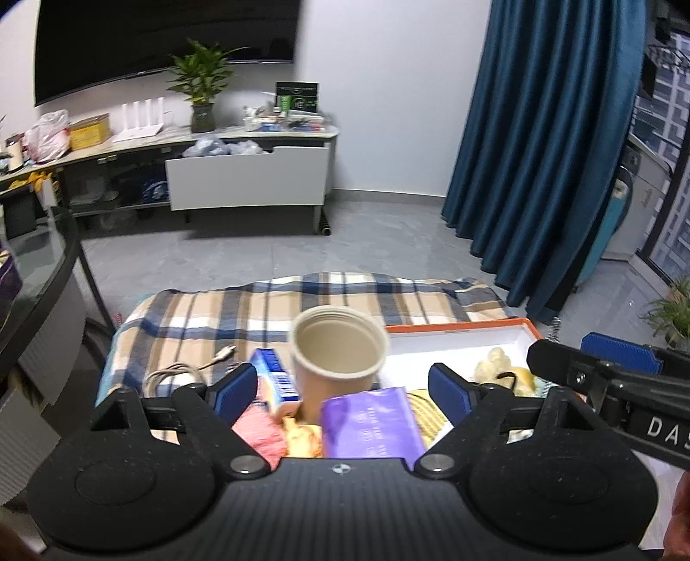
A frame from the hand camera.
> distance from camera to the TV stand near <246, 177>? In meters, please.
approximately 1.099 m
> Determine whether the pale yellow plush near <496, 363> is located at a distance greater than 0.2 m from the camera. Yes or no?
yes
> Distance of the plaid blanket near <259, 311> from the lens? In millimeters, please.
approximately 442 mm
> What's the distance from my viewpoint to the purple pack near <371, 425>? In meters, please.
approximately 0.221 m
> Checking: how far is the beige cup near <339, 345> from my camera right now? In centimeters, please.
approximately 32.0 cm
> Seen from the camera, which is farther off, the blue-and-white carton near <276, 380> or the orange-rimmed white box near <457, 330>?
the orange-rimmed white box
